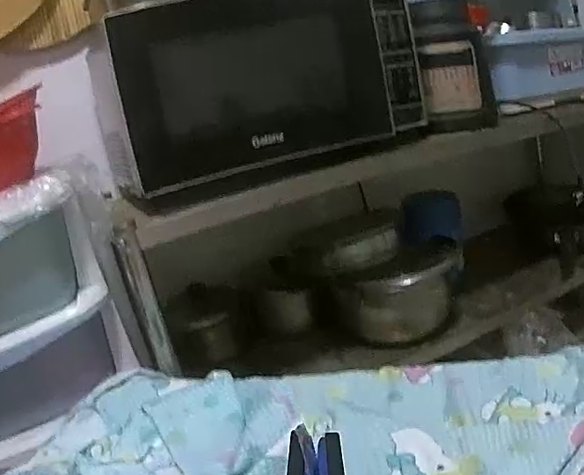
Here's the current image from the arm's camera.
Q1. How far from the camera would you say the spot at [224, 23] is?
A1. About 693 mm.

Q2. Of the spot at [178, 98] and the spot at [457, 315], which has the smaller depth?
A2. The spot at [178, 98].

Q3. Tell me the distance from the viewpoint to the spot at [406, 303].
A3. About 902 mm.

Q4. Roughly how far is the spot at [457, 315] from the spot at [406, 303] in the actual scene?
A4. About 164 mm.

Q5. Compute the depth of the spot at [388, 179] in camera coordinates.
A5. About 1272 mm.

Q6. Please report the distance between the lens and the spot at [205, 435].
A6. About 506 mm.

